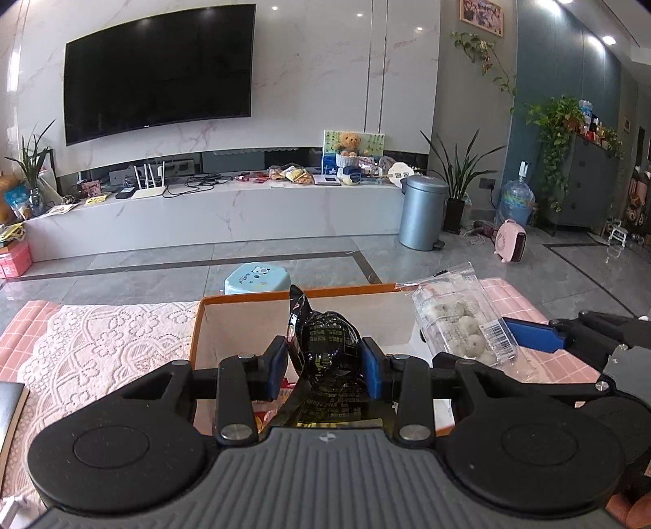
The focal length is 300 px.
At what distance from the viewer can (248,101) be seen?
1.416m

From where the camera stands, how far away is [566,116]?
66.27 inches

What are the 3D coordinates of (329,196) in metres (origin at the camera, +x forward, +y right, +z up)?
(1.654, 0.010, 0.423)

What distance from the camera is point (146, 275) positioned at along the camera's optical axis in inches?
52.43

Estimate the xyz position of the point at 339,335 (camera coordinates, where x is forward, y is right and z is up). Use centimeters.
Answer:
(13.8, 0.5, -2.9)

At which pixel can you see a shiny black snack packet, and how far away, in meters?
(326,346), 0.135 meters

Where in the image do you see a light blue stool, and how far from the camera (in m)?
[256, 277], 1.073 m

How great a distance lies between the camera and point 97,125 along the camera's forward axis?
3.984ft

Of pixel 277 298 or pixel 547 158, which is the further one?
pixel 547 158

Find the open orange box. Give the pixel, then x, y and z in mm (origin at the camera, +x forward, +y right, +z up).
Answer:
(244, 299), at (354, -100, -33)

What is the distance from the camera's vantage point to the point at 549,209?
2.152 meters

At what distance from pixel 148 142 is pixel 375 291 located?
174.1cm

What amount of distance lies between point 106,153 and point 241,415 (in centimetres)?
203.9

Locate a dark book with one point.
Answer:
(9, 407)

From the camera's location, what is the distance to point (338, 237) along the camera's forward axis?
1788 millimetres

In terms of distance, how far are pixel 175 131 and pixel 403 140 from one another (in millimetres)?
1432

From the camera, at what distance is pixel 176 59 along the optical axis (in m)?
1.173

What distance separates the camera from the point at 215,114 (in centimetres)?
140.9

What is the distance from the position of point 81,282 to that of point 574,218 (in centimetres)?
383.2

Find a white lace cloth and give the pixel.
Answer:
(102, 337)

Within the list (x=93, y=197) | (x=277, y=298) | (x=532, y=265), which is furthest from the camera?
(x=532, y=265)

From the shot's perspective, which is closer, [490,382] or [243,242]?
[490,382]
